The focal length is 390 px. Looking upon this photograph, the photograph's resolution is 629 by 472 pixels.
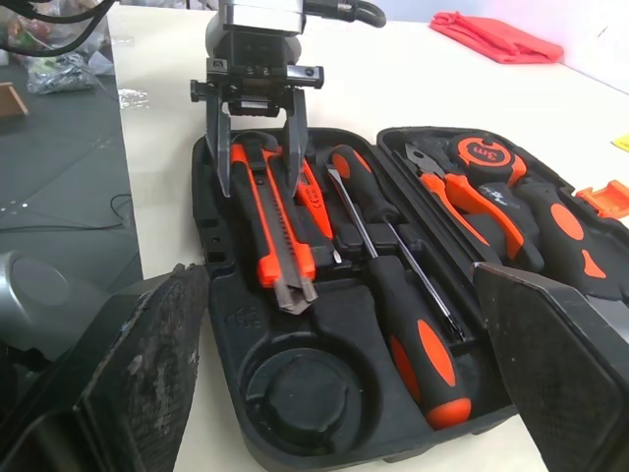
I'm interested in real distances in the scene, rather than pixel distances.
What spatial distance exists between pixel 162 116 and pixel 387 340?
0.977 ft

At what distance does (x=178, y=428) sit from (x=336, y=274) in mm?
164

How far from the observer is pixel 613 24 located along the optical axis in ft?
2.126

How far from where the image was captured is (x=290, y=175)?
24.7 centimetres

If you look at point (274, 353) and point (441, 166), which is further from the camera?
point (441, 166)

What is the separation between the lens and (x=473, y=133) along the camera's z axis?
1.176 ft

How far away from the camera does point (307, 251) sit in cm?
20.9

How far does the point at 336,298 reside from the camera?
7.92 inches

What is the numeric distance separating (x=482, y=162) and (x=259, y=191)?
0.196 meters

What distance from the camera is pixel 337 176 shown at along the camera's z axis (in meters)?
0.279

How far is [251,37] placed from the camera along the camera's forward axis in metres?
0.231

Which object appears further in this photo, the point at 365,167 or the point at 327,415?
the point at 365,167

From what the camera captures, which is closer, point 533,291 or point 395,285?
point 533,291

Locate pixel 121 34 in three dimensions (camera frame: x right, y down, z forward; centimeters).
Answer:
(-25.5, -26.8, 51.3)

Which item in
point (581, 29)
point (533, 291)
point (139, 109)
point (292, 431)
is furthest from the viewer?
point (581, 29)

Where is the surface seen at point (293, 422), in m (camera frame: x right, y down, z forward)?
(-0.008, 0.076, 0.157)

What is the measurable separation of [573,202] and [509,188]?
0.154 feet

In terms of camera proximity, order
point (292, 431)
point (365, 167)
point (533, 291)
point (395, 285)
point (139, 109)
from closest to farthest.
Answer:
point (533, 291), point (292, 431), point (395, 285), point (365, 167), point (139, 109)

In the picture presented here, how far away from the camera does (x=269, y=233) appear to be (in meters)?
0.214

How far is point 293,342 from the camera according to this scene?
187 mm

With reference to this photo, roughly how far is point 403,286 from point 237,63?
0.545 ft

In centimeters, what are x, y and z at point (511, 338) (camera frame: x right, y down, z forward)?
(4.2, 2.2, 8.1)

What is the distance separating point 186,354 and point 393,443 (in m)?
0.103
